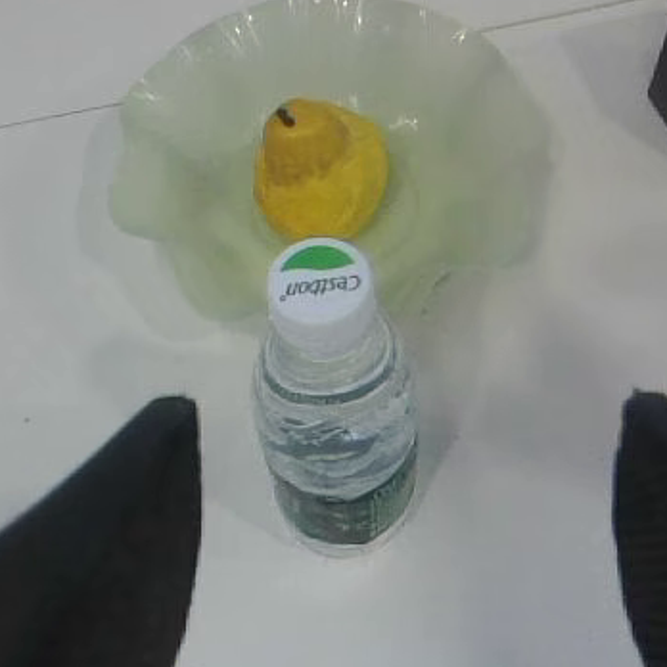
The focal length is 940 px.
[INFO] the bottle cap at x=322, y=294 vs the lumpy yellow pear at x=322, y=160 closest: The bottle cap
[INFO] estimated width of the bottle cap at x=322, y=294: 3.0 cm
